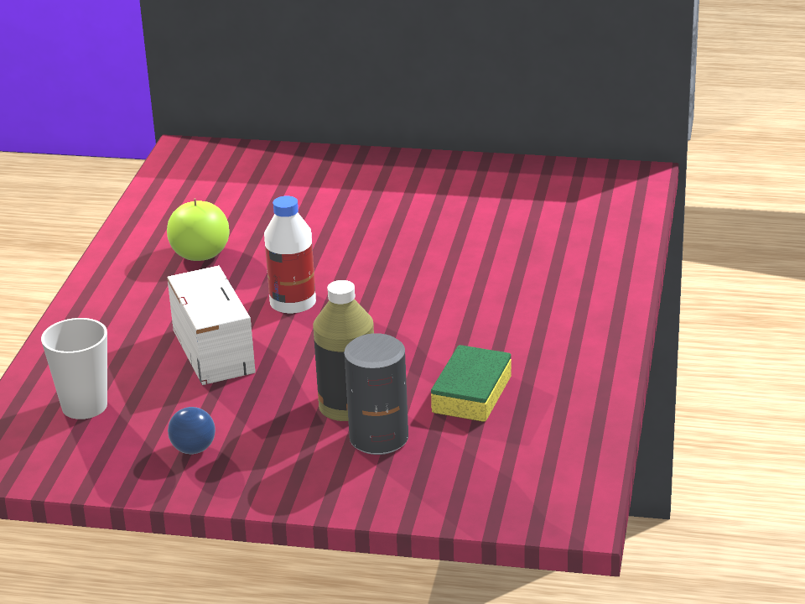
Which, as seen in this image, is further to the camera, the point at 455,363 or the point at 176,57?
the point at 176,57

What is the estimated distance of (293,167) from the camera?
2723 mm

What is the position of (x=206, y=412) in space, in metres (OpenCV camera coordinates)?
(-0.218, 0.123, 2.132)

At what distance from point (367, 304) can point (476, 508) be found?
43.9 centimetres

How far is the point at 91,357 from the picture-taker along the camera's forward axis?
7.075 ft

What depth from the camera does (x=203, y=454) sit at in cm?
213.5

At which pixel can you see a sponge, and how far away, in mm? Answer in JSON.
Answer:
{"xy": [471, 382], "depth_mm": 2179}

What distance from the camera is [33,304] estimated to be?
11.967ft

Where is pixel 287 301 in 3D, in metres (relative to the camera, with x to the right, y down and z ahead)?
(-0.143, -0.001, 2.376)

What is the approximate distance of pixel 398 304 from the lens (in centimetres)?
239.2

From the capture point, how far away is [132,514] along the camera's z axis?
2054 millimetres

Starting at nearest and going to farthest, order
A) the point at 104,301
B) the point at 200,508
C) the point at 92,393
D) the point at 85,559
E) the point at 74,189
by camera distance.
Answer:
1. the point at 200,508
2. the point at 92,393
3. the point at 104,301
4. the point at 85,559
5. the point at 74,189

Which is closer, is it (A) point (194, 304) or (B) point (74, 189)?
(A) point (194, 304)

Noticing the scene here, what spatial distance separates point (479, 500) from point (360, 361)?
195mm

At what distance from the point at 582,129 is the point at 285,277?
1.842 ft

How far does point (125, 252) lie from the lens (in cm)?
253.1

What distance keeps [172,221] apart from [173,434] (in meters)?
0.443

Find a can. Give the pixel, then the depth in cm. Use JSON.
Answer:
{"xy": [376, 393], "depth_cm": 207.5}

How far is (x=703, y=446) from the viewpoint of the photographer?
318.0 centimetres
